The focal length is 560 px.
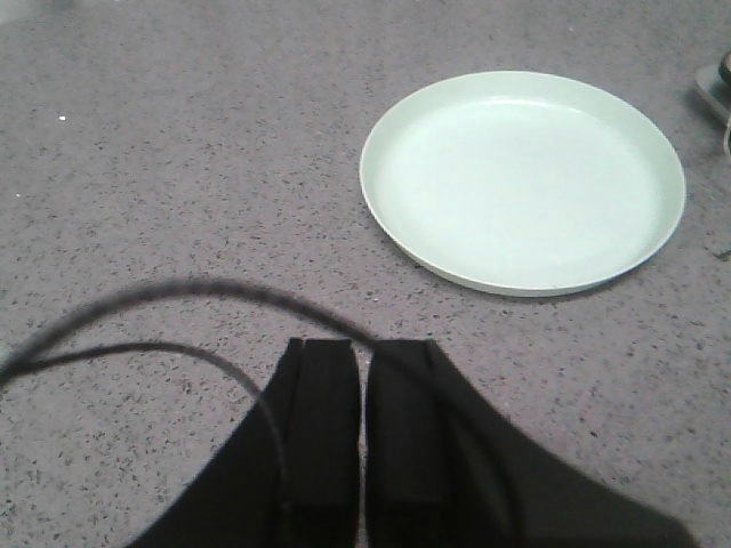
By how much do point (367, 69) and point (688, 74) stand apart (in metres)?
0.238

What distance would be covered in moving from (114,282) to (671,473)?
0.974 ft

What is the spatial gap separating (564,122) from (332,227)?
174mm

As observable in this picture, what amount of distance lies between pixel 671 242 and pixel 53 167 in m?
0.403

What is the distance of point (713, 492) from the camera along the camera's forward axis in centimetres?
23.0

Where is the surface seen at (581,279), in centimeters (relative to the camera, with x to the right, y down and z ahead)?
(11.4, 1.6, 29.8)

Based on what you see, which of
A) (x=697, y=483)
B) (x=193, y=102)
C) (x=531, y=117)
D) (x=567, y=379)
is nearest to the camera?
(x=697, y=483)

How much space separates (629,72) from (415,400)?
1.323 feet

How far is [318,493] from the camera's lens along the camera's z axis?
0.073 metres

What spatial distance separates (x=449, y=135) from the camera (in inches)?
15.12

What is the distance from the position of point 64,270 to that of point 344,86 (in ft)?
0.779

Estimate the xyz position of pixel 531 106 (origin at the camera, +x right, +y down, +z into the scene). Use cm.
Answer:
(11.5, -9.9, 39.0)

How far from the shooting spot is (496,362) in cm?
27.4

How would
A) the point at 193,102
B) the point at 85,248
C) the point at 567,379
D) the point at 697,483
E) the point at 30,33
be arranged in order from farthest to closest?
the point at 30,33 → the point at 193,102 → the point at 85,248 → the point at 567,379 → the point at 697,483

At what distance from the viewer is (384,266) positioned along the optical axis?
31.8 cm

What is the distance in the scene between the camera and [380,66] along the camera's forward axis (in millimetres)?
452

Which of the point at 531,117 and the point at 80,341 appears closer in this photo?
the point at 80,341

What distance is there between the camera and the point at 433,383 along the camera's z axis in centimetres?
9.6

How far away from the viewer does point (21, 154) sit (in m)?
0.409

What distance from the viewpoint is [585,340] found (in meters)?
0.279

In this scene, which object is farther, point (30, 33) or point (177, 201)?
point (30, 33)

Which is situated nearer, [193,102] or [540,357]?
[540,357]

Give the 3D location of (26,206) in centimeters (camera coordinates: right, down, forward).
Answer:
(-22.4, -2.8, 37.3)
